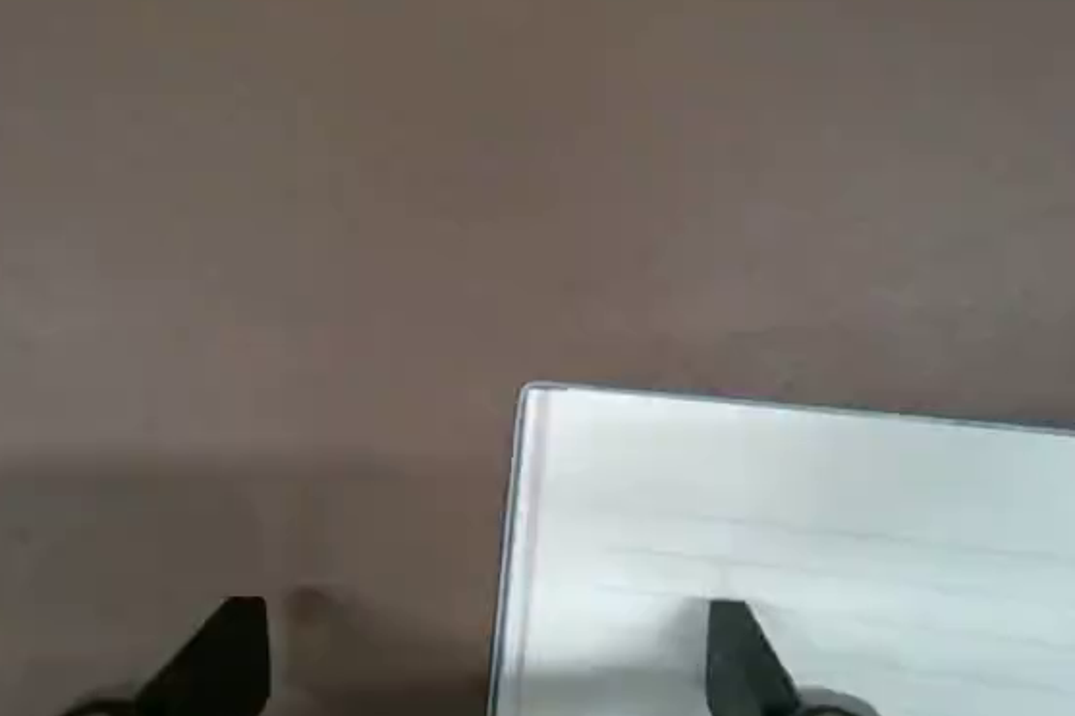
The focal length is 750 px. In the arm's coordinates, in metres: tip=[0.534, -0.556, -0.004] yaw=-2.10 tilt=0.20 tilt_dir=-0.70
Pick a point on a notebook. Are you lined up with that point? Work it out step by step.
Notebook: pixel (938, 570)
Where the gripper would land: (492, 610)
Gap right in the picture ≈ 0.088 m
Gap up in the picture ≈ 0.010 m
Picture right, in the arm's axes = (cos(yaw), sin(yaw)) = (cos(-2.10), sin(-2.10)) = (-0.505, -0.863)
Picture up, in the arm's axes = (-sin(yaw), cos(yaw)) = (0.863, -0.505)
Move = gap right · picture right + gap up · picture up = 0.088 · (-0.505, -0.863) + 0.010 · (0.863, -0.505) = (-0.036, -0.081) m
New position = tip + move = (0.534, -0.556) + (-0.036, -0.081) = (0.498, -0.637) m
Length of the move = √((-0.036)² + (-0.081)²) = 0.089 m
Lined up (within 0.02 m)? 0.089 ≥ 0.02, so no
